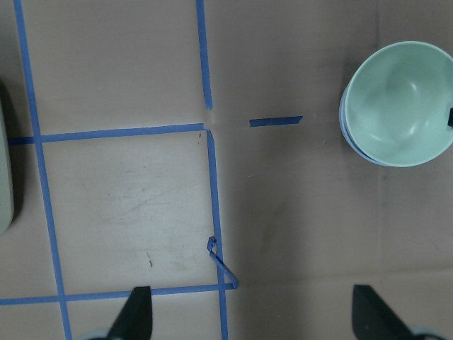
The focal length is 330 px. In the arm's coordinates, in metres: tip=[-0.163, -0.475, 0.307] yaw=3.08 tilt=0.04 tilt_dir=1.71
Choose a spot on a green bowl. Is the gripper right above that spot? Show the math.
Green bowl: pixel (398, 95)
Going straight down, the gripper lands at: (235, 180)
Offset right in the picture ≈ 0.217 m
Offset up in the picture ≈ 0.116 m
Picture right, in the arm's axes = (cos(yaw), sin(yaw)) = (cos(3.08), sin(3.08)) = (-0.998, 0.062)
Picture up, in the arm's axes = (-sin(yaw), cos(yaw)) = (-0.062, -0.998)
Move = offset right · picture right + offset up · picture up = 0.217 · (-0.998, 0.062) + 0.116 · (-0.062, -0.998) = (-0.224, -0.102) m
Target = tip + move = (-0.163, -0.475) + (-0.224, -0.102) = (-0.387, -0.577) m
Distance to move = √((-0.224)² + (-0.102)²) = 0.246 m
Lined up (within 0.02 m)? 0.246 ≥ 0.02, so no
